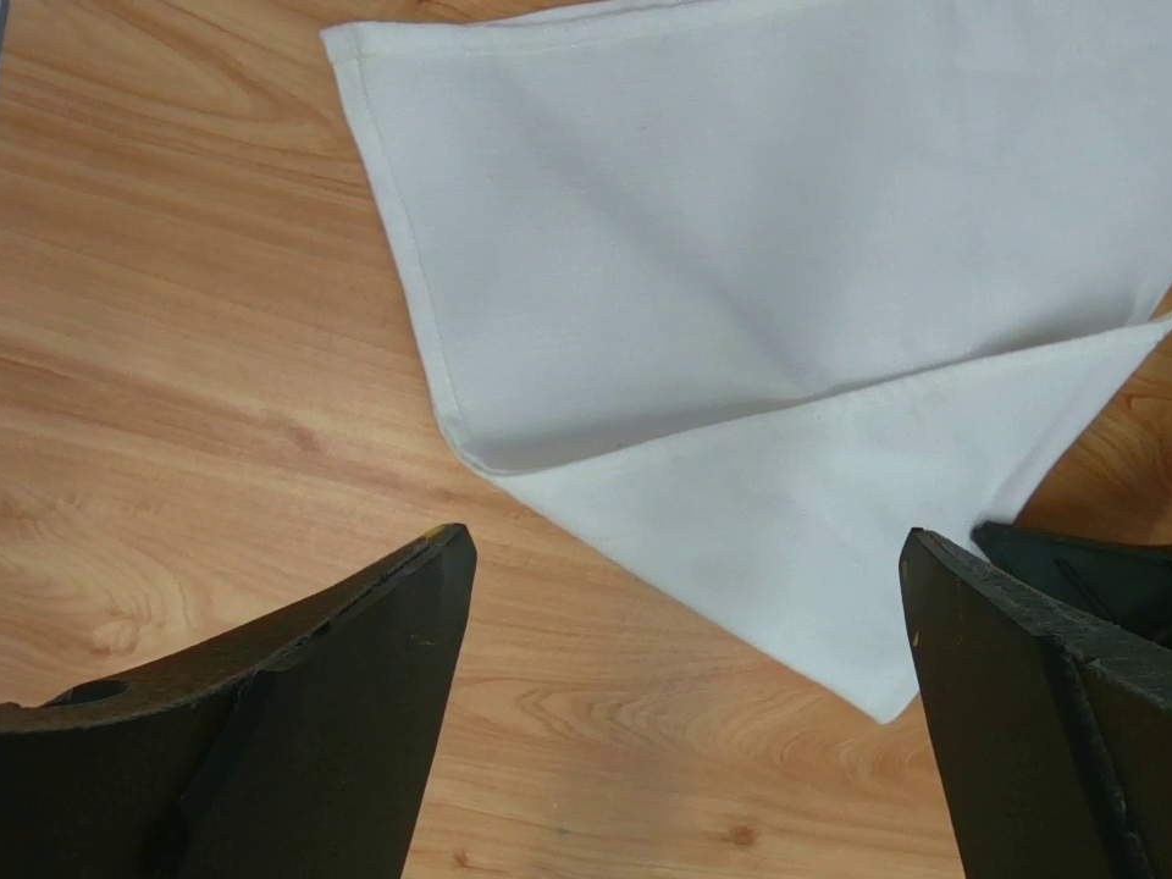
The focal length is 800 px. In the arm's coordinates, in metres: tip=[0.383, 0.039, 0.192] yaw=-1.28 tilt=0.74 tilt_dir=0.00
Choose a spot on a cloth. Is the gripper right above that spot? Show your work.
Cloth: pixel (795, 230)
Where the gripper would land: (577, 421)
Offset right in the image ≈ 0.090 m
Offset up in the image ≈ 0.077 m
Image right, in the arm's axes = (cos(yaw), sin(yaw)) = (cos(-1.28), sin(-1.28)) = (0.287, -0.958)
Image up, in the arm's axes = (-sin(yaw), cos(yaw)) = (0.958, 0.287)
Move = offset right × image right + offset up × image up = 0.090 × (0.287, -0.958) + 0.077 × (0.958, 0.287) = (0.100, -0.064) m
New position = tip + move = (0.383, 0.039) + (0.100, -0.064) = (0.483, -0.025) m
Length of the move = √(0.100² + (-0.064)²) = 0.119 m
Lined up (within 0.02 m)? 0.119 ≥ 0.02, so no
